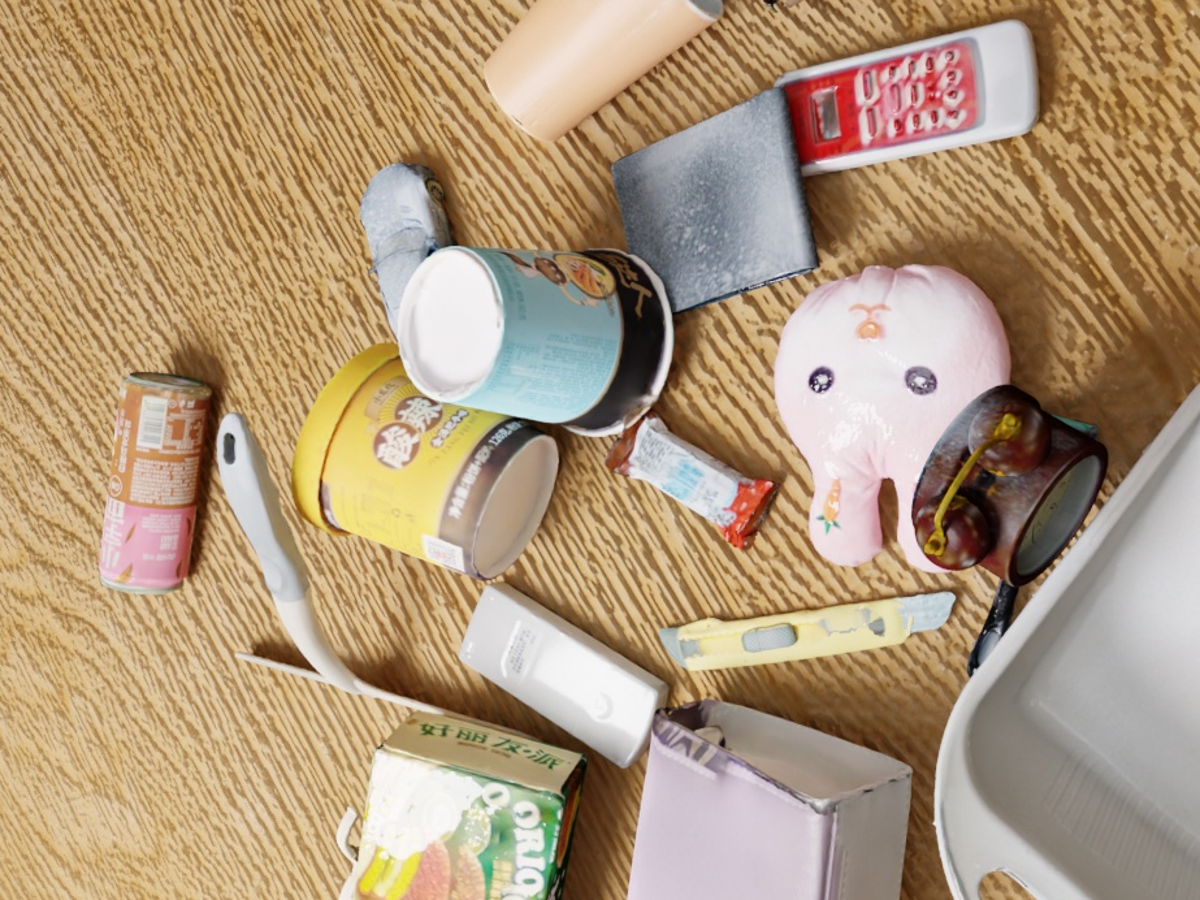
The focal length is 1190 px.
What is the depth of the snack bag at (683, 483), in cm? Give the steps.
Opposite edges: (620, 435), (762, 519)
Actual size across the line of sight ≈ 9.2 cm
Size in pixels = sqrt((762 - 620)^2 + (519 - 435)^2) = 165 px
Distance = focal length * actual size / size in pixels = 1190 * 9.2 / 165 = 66.4 cm
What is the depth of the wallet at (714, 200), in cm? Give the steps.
Opposite edges: (625, 235), (802, 177)
Actual size across the line of sight ≈ 10.2 cm
Size in pixels = sqrt((802 - 625)^2 + (235 - 177)^2) = 186 px
Distance = focal length * actual size / size in pixels = 1190 * 10.2 / 186 = 65.3 cm
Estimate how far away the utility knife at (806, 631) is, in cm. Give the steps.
Opposite edges: (666, 650), (950, 616)
Actual size across the line of sight ≈ 15.7 cm
Size in pixels = sqrt((950 - 666)^2 + (650 - 616)^2) = 286 px
Distance = focal length * actual size / size in pixels = 1190 * 15.7 / 286 = 65.3 cm
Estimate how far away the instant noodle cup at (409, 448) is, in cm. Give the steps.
Opposite edges: (311, 407), (532, 538)
Actual size across the line of sight ≈ 15.0 cm
Size in pixels = sqrt((532 - 311)^2 + (538 - 407)^2) = 257 px
Distance = focal length * actual size / size in pixels = 1190 * 15.0 / 257 = 69.5 cm
